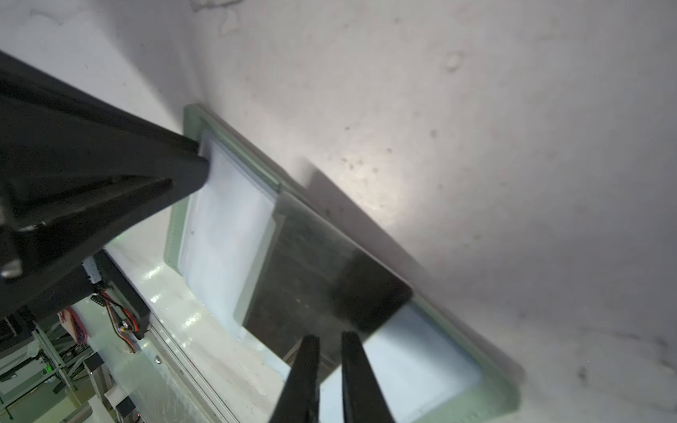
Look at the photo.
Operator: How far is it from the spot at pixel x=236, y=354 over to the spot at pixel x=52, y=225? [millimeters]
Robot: 143 mm
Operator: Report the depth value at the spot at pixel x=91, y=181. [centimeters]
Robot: 9.0 cm
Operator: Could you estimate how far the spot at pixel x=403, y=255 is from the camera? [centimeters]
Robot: 9.1 cm
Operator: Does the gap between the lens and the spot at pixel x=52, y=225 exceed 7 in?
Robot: No
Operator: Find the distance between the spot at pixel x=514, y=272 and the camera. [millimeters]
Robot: 75 mm
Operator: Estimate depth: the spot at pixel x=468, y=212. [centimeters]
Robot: 7.4 cm
